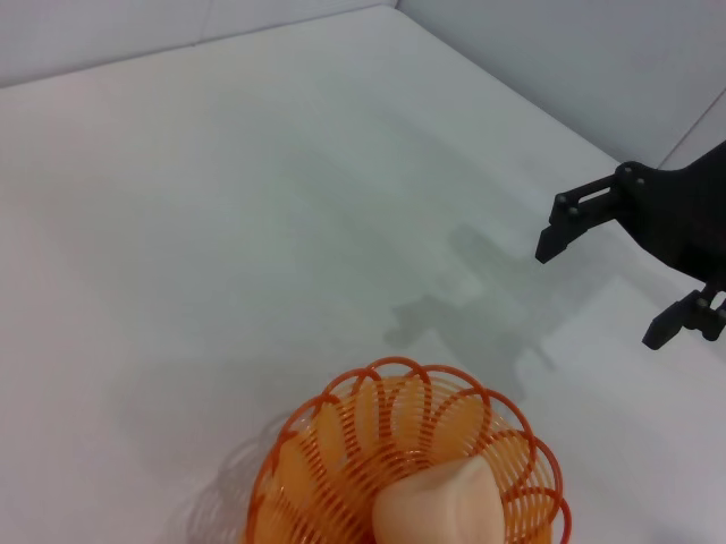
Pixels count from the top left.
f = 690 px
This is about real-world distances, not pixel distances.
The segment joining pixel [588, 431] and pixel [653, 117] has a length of 19 in.
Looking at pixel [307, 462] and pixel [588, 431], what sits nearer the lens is pixel [307, 462].
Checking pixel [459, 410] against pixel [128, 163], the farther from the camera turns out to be pixel [128, 163].
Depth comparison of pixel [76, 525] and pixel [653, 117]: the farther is pixel [653, 117].
